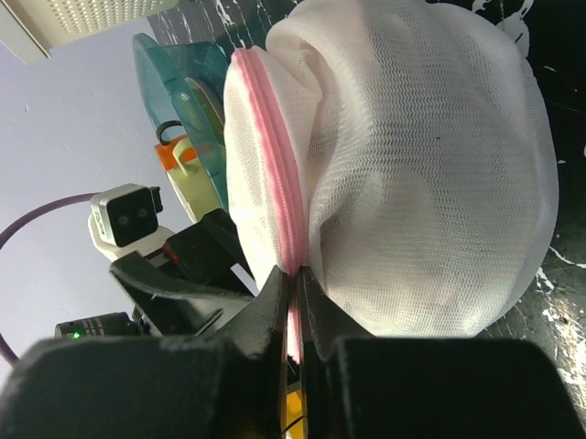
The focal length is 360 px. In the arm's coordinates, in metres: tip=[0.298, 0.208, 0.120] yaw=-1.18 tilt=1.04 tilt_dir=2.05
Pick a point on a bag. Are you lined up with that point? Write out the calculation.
Bag: pixel (391, 160)
Spot straight below the gripper: (477, 172)
Gap right in the image ≈ 0.006 m (measured in the arm's xy plane; from this camera angle, the point appears left of the landing spot)
Gap up in the image ≈ 0.052 m
Image right, in the arm's axes = (cos(yaw), sin(yaw)) = (cos(-1.18), sin(-1.18)) = (0.381, -0.925)
Image up, in the arm's axes = (-sin(yaw), cos(yaw)) = (0.925, 0.381)
Move = gap right * image right + gap up * image up = 0.006 * (0.381, -0.925) + 0.052 * (0.925, 0.381) = (0.050, 0.014) m
Target = tip + move = (0.298, 0.208) + (0.050, 0.014) = (0.348, 0.222) m
Distance to move = sqrt(0.050^2 + 0.014^2) = 0.052 m
Lined up (within 0.02 m)? 0.052 >= 0.02, so no
